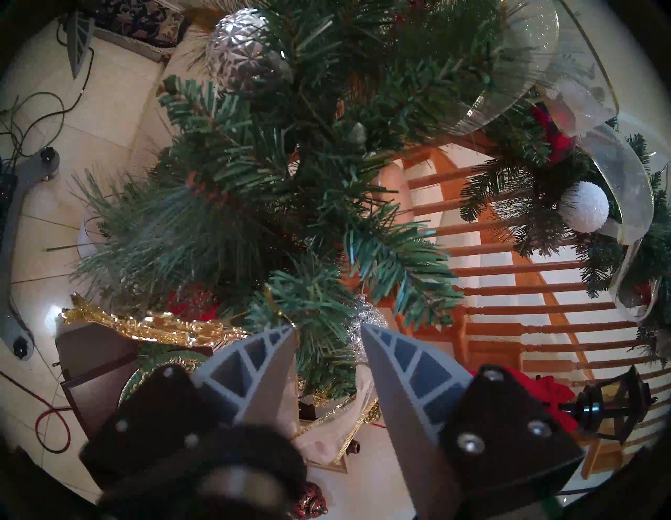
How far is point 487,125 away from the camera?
23.5 centimetres

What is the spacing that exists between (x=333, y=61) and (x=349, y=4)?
36 millimetres

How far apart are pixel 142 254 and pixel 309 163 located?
0.464 feet

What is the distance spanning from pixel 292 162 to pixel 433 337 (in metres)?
0.93

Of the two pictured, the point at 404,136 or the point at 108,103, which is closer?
the point at 404,136

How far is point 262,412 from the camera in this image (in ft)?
0.25

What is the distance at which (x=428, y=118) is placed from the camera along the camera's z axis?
0.11m

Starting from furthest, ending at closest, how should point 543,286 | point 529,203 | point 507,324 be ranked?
point 507,324 → point 543,286 → point 529,203

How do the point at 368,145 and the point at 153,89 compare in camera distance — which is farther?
the point at 153,89

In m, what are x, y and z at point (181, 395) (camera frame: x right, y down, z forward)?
(-0.041, 0.038, 0.064)

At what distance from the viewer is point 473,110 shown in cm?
18.5

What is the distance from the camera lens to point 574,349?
0.72m

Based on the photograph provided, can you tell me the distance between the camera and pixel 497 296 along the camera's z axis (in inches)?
31.58

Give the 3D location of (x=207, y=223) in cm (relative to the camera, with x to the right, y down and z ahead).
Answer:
(-8.2, -2.3, 16.5)

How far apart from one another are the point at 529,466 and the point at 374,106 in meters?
0.14

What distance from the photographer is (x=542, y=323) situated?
76.6 centimetres

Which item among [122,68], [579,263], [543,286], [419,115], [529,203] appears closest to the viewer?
[419,115]

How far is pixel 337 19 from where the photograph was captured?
13.5 cm

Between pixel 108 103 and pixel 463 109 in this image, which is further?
pixel 108 103

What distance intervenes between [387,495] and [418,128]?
159.6 centimetres

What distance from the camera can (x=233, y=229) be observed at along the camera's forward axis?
174mm

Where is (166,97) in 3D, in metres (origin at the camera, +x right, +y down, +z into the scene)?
(-0.084, -0.082, 0.114)

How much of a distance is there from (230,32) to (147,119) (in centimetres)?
118.7
